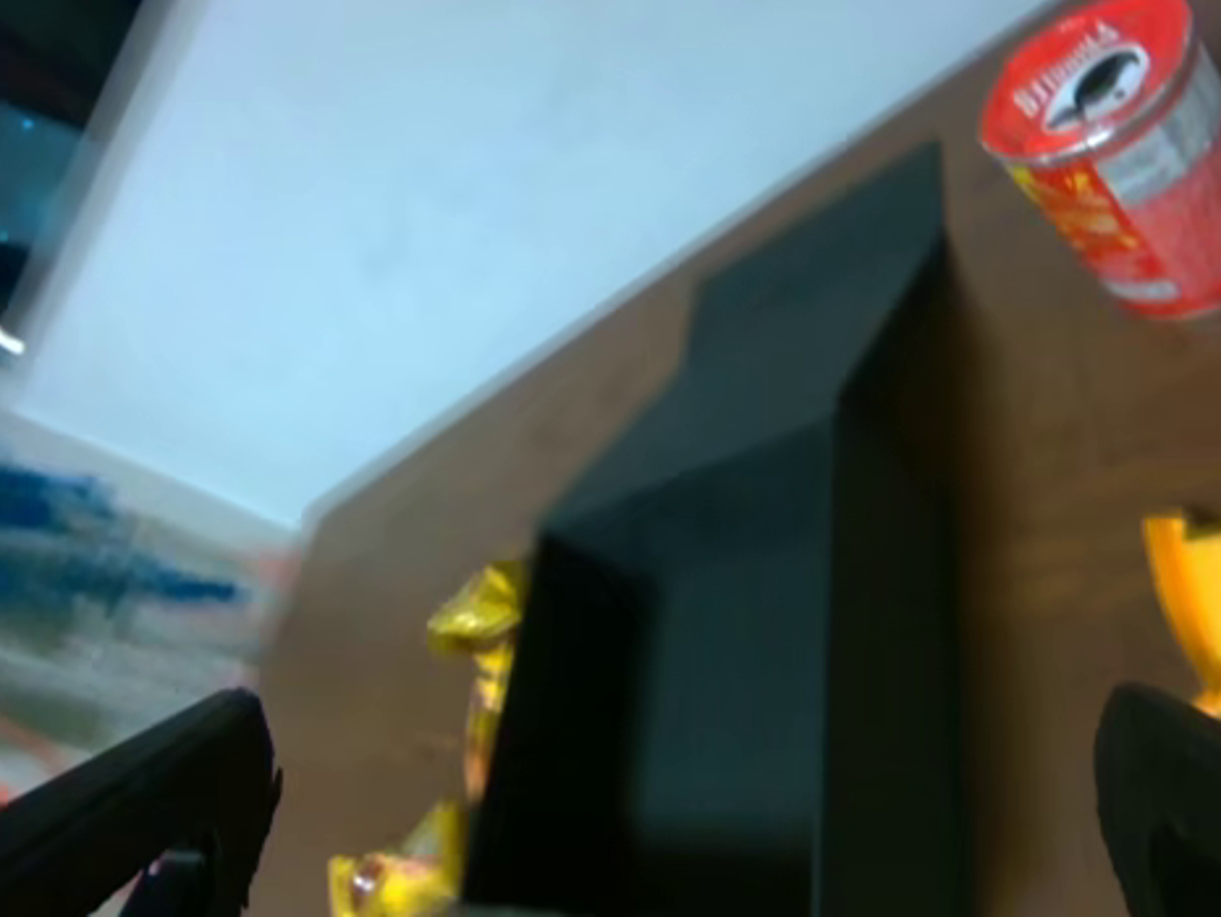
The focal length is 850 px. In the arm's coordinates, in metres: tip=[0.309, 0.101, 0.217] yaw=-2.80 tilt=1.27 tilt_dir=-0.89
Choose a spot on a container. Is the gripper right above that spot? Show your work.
Container: at (1117, 134)
Where the gripper would land: right of the image
Gap right in the image ≈ 0.061 m (measured parallel to the ground, though from here the point appears left of the landing spot)
Gap up in the image ≈ 0.210 m
Image right, in the arm's axes = (cos(yaw), sin(yaw)) = (cos(-2.80), sin(-2.80)) = (-0.942, -0.335)
Image up, in the arm's axes = (-sin(yaw), cos(yaw)) = (0.335, -0.942)
Move = gap right · image right + gap up · image up = 0.061 · (-0.942, -0.335) + 0.210 · (0.335, -0.942) = (0.013, -0.218) m
Goal = tip + move = (0.309, 0.101) + (0.013, -0.218) = (0.322, -0.117) m
Length of the move = √(0.013² + (-0.218)²) = 0.218 m
Lined up (within 0.02 m)? 0.218 ≥ 0.02, so no
